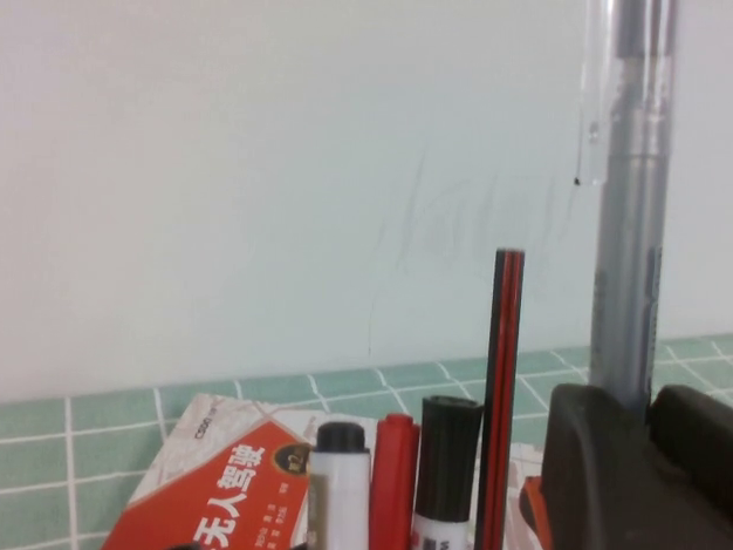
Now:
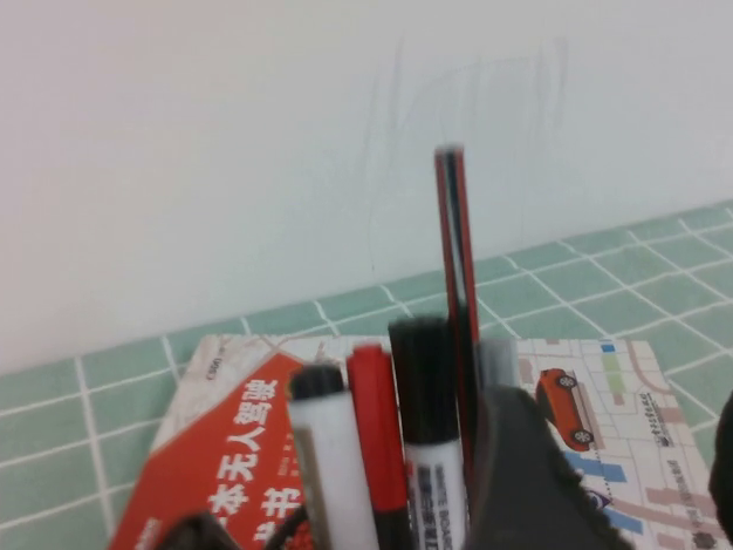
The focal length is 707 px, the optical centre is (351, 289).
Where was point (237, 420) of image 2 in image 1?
[220, 483]
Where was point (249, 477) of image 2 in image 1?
[225, 544]
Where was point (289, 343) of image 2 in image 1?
[281, 412]
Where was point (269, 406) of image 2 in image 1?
[254, 473]
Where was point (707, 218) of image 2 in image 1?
[695, 350]
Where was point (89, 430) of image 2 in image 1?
[68, 473]
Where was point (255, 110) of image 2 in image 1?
[283, 185]
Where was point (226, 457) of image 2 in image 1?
[204, 520]
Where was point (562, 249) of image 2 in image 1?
[553, 358]
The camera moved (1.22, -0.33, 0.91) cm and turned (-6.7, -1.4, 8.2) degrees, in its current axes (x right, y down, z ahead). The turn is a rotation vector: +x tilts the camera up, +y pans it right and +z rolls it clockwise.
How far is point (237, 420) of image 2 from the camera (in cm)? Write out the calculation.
Match in image 1: (220, 483)
Lens distortion: small
Corrected for the turn = (220, 483) rotated by (6.7, 1.4, -8.2) degrees = (263, 411)
Disparity in x = 263 - 237 = 26 px
Pixels from centre = 263 - 351 = -88 px
Depth = (focal length × move right - pixels from centre × move ahead) / disparity = (707 × 1.22 - (-88) × 0.91) / 26 = (862.54 - (-80.08)) / 26 = 942.62 / 26 = 36.3 cm
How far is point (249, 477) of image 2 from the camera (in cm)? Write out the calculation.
Match in image 1: (225, 544)
Lens distortion: small
Corrected for the turn = (225, 544) rotated by (6.7, 1.4, -8.2) degrees = (277, 467)
Disparity in x = 277 - 249 = 28 px
Pixels from centre = 277 - 351 = -74 px
Depth = (focal length × move right - pixels from centre × move ahead) / disparity = (707 × 1.22 - (-74) × 0.91) / 28 = (862.54 - (-67.34)) / 28 = 929.88 / 28 = 33.2 cm
